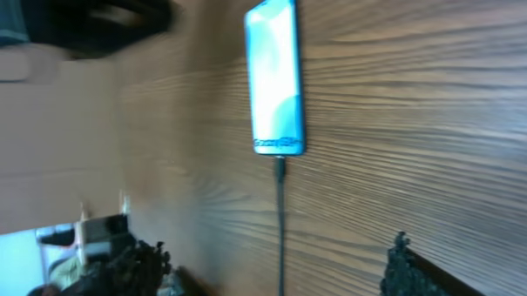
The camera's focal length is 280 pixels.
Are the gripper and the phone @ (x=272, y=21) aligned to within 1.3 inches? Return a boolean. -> false
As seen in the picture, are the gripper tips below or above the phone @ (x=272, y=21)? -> below
